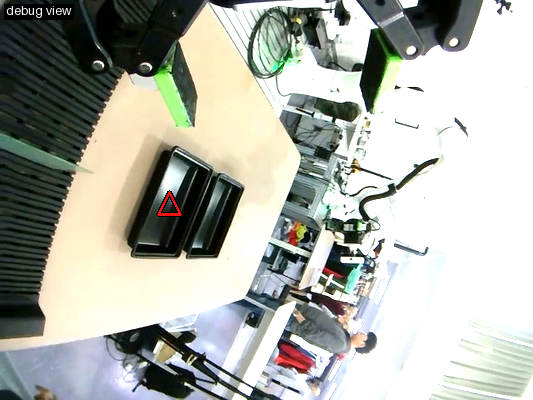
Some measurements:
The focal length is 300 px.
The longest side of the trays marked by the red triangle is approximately 19.0 cm.
